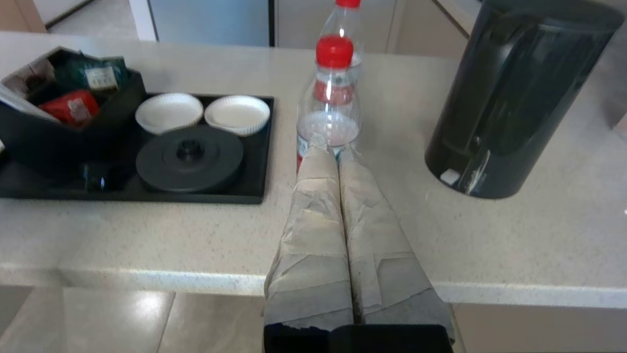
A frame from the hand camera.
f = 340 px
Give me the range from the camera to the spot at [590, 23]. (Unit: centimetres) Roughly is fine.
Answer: 30 centimetres from the camera.
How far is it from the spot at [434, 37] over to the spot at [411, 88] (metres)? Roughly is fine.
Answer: 0.93 metres
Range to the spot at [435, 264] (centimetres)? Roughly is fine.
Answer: Roughly 38 centimetres.
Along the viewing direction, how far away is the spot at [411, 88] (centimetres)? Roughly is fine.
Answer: Estimated at 68 centimetres.
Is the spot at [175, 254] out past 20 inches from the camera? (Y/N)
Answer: N
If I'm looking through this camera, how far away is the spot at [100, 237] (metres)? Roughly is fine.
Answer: It's roughly 0.37 metres from the lens.
